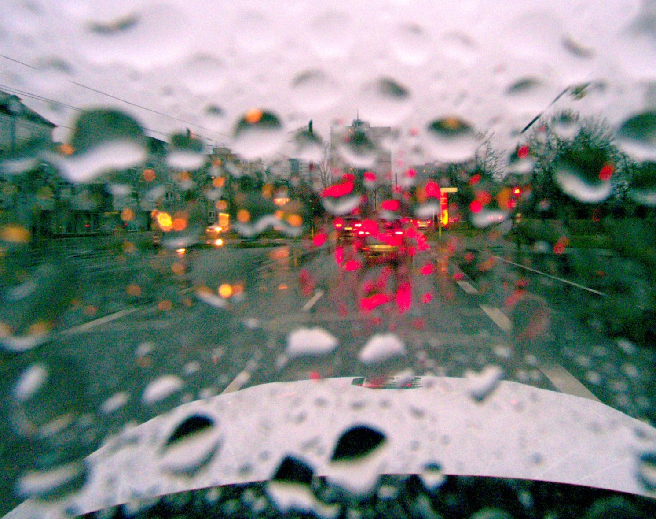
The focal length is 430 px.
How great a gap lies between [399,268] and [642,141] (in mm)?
21983

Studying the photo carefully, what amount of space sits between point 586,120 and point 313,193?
900 inches

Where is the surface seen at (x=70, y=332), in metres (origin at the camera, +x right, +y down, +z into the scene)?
(-3.50, 0.95, 6.55)

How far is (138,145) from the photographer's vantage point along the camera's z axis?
7616 cm

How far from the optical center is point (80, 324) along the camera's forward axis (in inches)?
274

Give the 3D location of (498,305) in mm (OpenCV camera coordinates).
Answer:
(2871, 767, 6964)

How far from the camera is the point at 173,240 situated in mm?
22881

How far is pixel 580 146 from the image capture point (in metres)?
31.2

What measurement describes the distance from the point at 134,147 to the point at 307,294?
255 ft

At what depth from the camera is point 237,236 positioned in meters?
36.4

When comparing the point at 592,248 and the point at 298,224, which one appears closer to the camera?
the point at 592,248

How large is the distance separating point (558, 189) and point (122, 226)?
4008cm

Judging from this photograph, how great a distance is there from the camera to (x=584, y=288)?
843 cm

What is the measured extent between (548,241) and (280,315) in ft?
66.6

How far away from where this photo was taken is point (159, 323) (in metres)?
6.83

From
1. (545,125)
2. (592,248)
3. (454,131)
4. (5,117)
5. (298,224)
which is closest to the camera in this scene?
(592,248)

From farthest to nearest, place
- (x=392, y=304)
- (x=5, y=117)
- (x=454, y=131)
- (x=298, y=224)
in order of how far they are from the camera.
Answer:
(x=5, y=117), (x=298, y=224), (x=454, y=131), (x=392, y=304)

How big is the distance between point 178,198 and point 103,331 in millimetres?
25733

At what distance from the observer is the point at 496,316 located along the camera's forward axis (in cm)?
634

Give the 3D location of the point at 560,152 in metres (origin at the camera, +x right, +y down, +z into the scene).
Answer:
(20.14, -9.06, 33.95)

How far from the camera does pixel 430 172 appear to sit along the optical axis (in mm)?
25228

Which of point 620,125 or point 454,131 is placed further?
point 620,125

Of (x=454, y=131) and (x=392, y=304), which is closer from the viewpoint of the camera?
(x=392, y=304)
